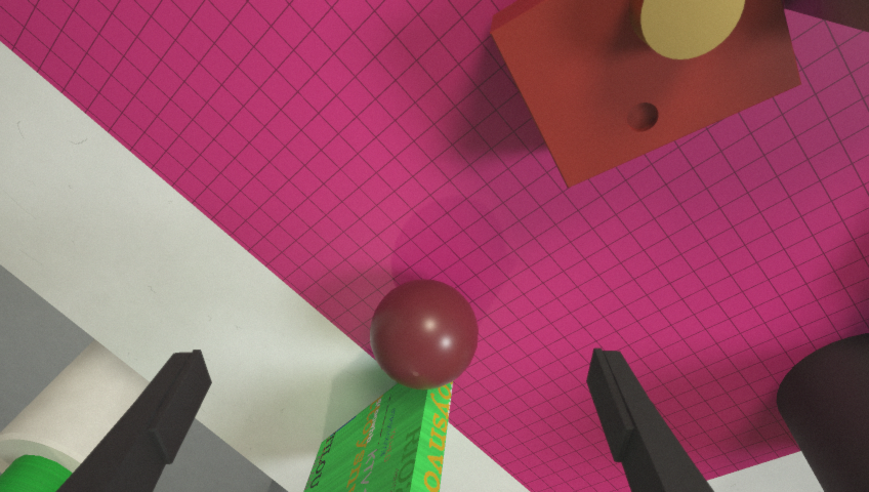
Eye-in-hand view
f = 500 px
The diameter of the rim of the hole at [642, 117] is 10 mm.
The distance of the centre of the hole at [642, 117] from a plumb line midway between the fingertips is 88 mm.
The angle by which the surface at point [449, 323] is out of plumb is 27 deg.
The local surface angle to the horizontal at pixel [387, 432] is 90 deg.
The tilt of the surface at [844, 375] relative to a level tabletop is 90 deg.
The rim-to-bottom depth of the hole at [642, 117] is 3 mm.
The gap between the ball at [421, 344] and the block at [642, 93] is 76 mm.
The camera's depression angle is 57 deg.
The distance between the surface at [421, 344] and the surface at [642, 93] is 129 mm.
